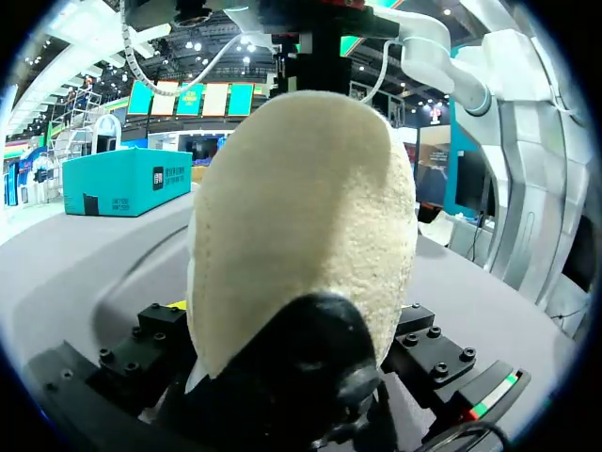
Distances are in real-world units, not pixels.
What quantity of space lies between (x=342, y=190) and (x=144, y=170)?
0.44 meters

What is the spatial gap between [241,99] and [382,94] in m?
3.24

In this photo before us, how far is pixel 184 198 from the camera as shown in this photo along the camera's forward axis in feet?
1.73

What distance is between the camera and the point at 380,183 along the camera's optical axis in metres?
0.05

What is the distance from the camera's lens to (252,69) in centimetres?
391.5

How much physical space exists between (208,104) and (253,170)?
509.4 centimetres

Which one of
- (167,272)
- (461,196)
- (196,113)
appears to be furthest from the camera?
(196,113)

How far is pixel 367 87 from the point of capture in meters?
2.04

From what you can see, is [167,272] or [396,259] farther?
[167,272]

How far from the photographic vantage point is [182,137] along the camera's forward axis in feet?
12.77

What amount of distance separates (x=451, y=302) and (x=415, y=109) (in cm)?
462.8

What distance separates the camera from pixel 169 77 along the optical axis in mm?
3289

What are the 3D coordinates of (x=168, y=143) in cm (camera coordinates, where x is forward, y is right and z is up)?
(384.9, -305.6, 198.8)

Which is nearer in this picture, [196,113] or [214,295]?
[214,295]

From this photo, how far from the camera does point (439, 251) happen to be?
0.28 metres

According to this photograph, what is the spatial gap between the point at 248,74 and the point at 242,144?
5631mm

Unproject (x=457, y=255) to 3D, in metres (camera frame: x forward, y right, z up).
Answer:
(0.268, 0.296, -0.055)

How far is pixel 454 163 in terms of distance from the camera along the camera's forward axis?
171.8 cm

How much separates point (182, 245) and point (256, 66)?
5603 mm

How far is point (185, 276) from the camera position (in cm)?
16.7

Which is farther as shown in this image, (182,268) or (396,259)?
(182,268)

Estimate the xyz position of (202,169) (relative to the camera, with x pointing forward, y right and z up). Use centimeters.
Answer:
(287.0, -147.2, 90.3)

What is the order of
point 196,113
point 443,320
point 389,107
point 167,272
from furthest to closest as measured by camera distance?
point 196,113 > point 389,107 > point 167,272 > point 443,320
